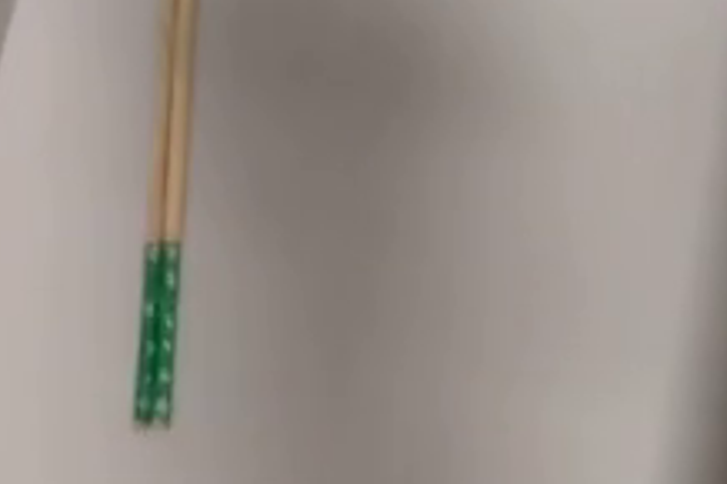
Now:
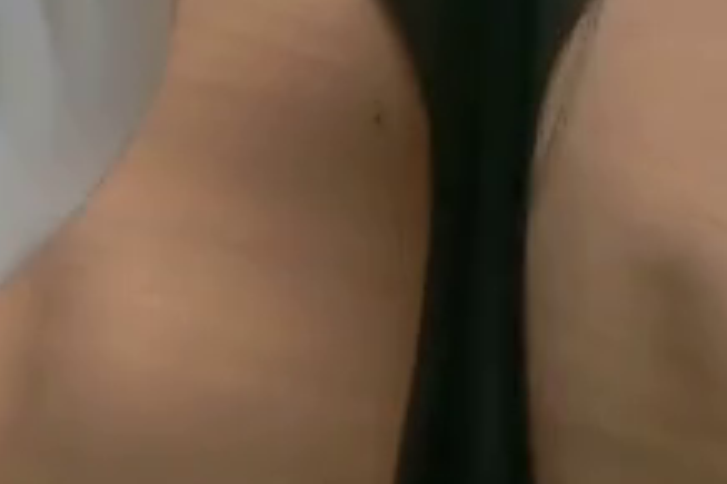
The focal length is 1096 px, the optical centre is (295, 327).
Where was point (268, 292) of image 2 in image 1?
out of view
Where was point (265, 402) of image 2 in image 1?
out of view
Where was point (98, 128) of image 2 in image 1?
out of view
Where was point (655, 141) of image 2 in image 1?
out of view
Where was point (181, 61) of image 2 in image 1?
out of view
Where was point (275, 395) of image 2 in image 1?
out of view
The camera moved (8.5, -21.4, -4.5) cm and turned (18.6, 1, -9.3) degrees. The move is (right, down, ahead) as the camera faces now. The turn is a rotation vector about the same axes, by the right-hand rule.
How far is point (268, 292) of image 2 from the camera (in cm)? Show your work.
Same point in image 1: out of view, so can't triangulate
Estimated depth ~ 17.9 cm
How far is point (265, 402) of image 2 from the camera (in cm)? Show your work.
Same point in image 1: out of view, so can't triangulate
Estimated depth ~ 17.0 cm
